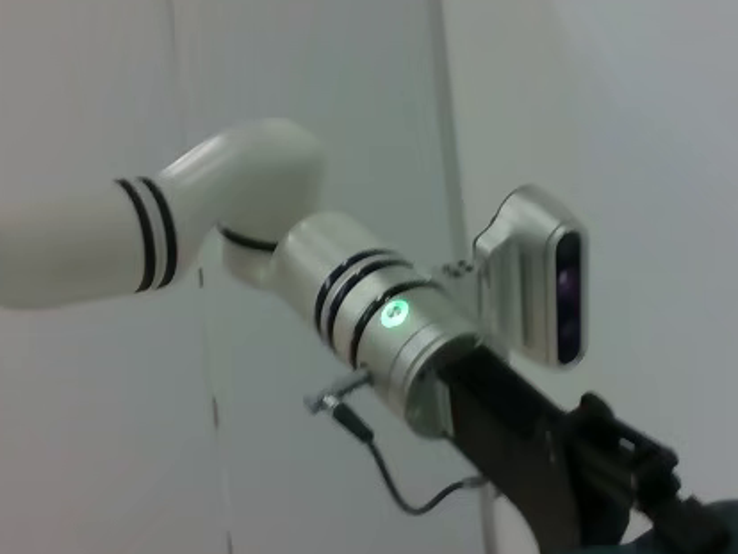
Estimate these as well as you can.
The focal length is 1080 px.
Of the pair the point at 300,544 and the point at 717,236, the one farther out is the point at 300,544.
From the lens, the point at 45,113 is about 149 centimeters away.
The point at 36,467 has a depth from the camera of 157 centimeters.
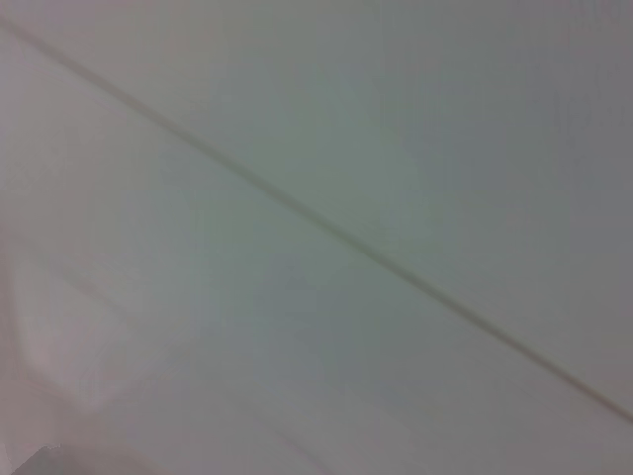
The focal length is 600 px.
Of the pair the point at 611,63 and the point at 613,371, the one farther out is the point at 613,371.
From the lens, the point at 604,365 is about 44 centimeters away.
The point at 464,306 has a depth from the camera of 48 centimeters.
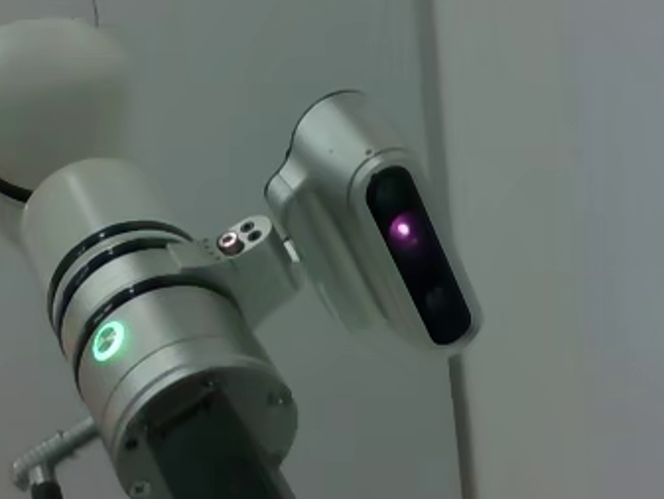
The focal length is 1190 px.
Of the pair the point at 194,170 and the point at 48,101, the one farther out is the point at 194,170.
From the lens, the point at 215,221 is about 148 centimeters away.
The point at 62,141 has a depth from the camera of 47 centimeters.
